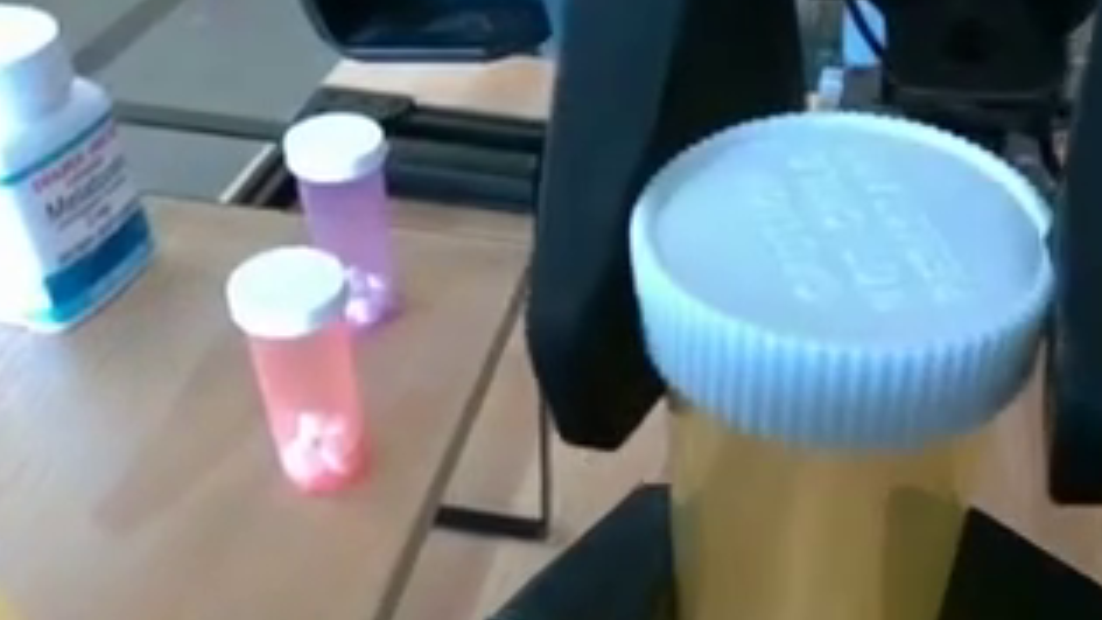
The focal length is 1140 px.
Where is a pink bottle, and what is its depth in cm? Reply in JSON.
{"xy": [292, 281], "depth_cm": 26.5}
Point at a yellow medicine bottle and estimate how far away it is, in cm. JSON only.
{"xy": [834, 232], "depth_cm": 7.3}
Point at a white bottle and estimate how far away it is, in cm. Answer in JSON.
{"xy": [12, 155], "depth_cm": 30.2}
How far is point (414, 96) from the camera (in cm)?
73.1
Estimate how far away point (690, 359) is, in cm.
6.9
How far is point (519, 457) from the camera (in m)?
0.51
